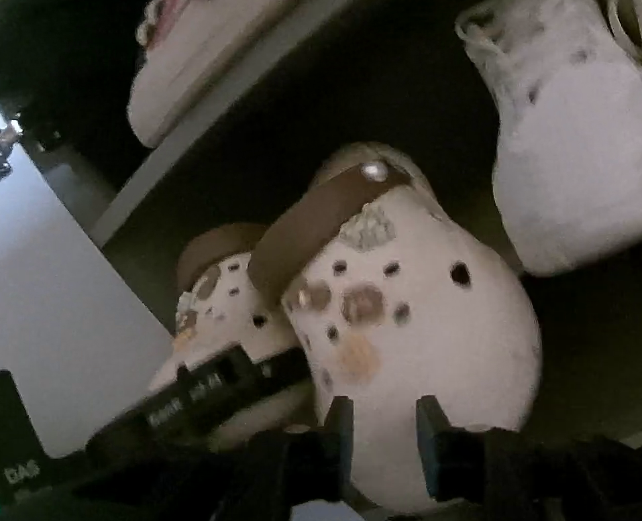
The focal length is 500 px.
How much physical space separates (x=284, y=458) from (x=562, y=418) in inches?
11.82

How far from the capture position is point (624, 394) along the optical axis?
288mm

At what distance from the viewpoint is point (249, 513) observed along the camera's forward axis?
66 millimetres

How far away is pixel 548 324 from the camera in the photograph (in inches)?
15.34

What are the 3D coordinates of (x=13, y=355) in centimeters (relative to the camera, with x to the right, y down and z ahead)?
(-17.7, 4.8, 24.2)

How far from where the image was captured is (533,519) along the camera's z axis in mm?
59

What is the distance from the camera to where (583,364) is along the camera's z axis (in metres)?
0.333

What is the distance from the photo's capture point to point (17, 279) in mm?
264

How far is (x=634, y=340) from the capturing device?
12.24 inches

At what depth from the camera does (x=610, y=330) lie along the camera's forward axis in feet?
1.101

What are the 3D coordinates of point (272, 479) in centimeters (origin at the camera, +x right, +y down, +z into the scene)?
(-0.9, 3.5, 7.5)

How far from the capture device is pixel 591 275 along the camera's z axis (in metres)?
0.391

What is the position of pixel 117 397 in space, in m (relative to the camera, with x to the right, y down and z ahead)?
(-0.124, 0.078, 0.274)

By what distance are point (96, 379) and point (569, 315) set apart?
0.359 metres
